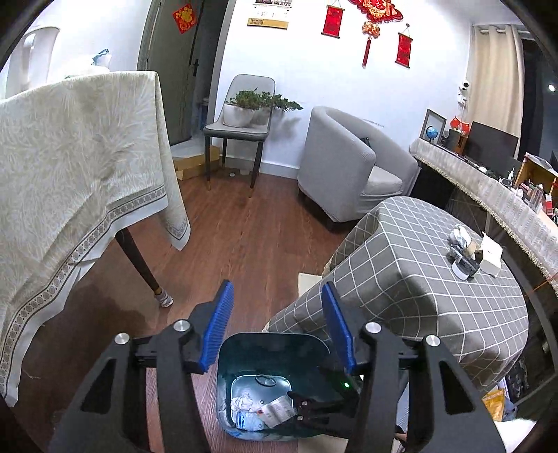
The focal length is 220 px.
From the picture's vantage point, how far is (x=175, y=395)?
1.68 inches

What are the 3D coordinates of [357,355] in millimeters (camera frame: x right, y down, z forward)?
(29, 45, 64)

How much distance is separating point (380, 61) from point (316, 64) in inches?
20.99

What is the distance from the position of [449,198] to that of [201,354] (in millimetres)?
2135

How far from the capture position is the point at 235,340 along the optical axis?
1.287 feet

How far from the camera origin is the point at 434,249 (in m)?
0.313

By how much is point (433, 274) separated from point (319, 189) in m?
1.013

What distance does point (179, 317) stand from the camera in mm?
654

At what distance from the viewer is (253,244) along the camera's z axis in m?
1.041

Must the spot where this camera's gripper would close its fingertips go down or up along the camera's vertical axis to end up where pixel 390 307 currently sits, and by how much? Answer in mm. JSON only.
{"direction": "down", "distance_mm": 85}

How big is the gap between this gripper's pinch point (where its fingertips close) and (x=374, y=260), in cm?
23.9

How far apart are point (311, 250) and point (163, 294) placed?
72.7 cm

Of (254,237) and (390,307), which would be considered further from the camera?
(254,237)

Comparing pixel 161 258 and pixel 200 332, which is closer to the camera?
pixel 200 332

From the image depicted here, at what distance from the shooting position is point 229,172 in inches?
66.11

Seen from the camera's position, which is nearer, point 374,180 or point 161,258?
point 161,258

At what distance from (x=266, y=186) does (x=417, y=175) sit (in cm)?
121.9

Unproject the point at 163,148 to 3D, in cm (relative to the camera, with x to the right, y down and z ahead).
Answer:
(-23.4, -17.0, 37.2)

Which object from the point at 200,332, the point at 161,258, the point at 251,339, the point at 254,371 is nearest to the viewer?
the point at 200,332

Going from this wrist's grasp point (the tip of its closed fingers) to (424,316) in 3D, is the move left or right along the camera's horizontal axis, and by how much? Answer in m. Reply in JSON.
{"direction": "right", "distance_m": 0.200}

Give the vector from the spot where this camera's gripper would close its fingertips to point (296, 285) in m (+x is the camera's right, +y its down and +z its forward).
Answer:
(0.080, 0.194, 0.754)

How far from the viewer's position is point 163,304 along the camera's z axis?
0.656 m

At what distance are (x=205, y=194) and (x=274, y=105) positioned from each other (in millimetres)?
773

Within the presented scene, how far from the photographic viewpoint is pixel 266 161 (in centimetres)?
174.7

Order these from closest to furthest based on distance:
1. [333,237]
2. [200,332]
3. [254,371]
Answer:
1. [200,332]
2. [254,371]
3. [333,237]

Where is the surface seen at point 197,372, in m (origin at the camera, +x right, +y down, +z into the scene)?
(-0.029, 0.051, 0.061)

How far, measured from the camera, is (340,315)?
0.087 meters
